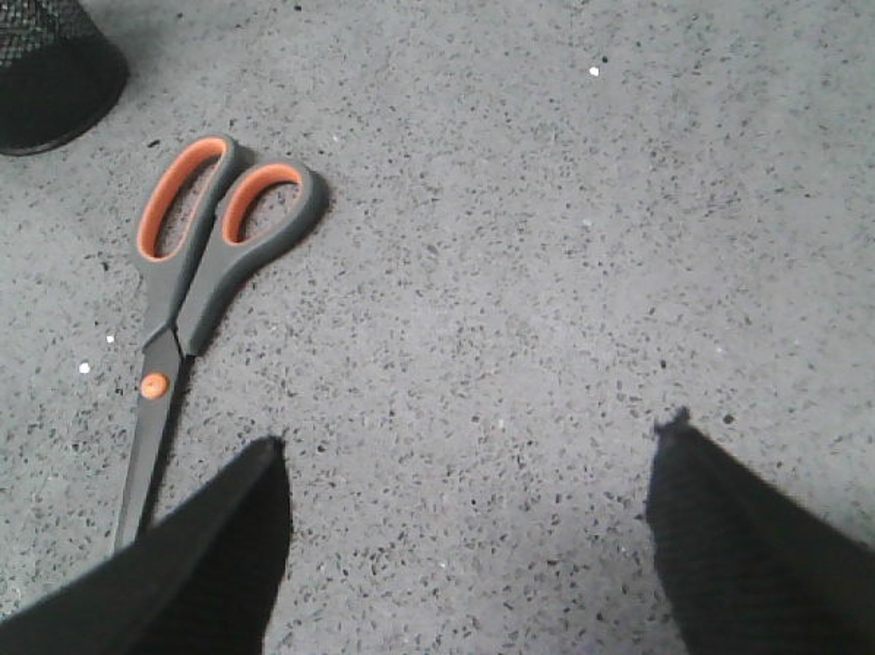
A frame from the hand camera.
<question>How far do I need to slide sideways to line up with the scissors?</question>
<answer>Left: 11.1 centimetres</answer>
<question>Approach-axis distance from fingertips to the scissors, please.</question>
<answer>Approximately 17.5 centimetres</answer>
